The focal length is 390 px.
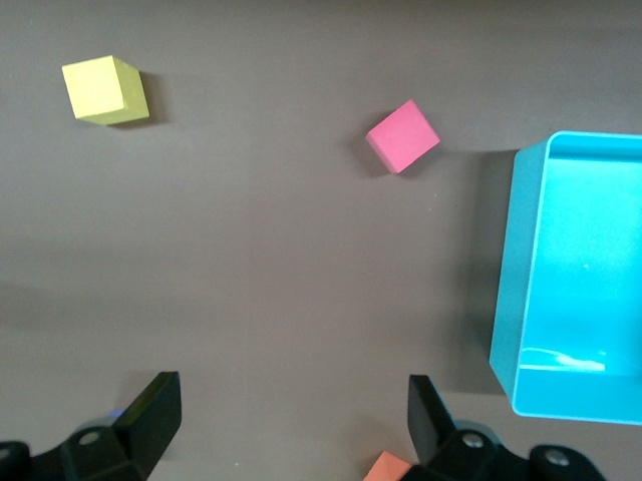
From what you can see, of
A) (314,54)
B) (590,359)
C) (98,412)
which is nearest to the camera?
(314,54)

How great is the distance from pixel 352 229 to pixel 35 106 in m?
0.460

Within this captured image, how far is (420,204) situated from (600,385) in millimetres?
334

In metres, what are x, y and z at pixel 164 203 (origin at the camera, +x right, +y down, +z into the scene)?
(-0.219, -0.053, 0.532)

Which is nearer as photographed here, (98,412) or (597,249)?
(597,249)

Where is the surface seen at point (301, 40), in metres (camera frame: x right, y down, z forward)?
(-0.028, -0.257, 0.491)

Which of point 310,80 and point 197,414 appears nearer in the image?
point 310,80

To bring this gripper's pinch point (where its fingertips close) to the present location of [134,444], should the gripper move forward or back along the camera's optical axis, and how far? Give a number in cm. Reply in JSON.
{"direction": "back", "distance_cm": 5.0}

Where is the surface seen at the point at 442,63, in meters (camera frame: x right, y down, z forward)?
(0.151, -0.226, 0.488)

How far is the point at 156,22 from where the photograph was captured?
496 millimetres

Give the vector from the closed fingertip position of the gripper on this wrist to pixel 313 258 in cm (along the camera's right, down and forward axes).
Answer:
(-0.3, -3.8, 37.1)

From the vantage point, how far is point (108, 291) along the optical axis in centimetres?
55.6

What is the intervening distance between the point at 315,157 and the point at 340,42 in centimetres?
14.7

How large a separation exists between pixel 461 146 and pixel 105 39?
48.5cm

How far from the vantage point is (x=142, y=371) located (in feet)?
1.879

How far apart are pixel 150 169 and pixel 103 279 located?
174 millimetres

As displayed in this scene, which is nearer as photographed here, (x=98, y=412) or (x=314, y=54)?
(x=314, y=54)

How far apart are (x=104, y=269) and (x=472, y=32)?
0.587m

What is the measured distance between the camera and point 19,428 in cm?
59.7

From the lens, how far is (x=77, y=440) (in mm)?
103

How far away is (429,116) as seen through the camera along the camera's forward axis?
1.635ft

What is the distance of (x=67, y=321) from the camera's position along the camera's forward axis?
1.855ft

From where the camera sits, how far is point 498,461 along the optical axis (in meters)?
0.099

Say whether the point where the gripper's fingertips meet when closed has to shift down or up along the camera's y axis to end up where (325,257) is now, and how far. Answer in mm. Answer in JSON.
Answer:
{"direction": "up", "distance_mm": 39}

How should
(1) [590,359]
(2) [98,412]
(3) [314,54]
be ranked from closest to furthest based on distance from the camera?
1. (3) [314,54]
2. (1) [590,359]
3. (2) [98,412]

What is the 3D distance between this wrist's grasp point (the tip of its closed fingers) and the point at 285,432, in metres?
0.473

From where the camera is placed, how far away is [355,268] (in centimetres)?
53.4
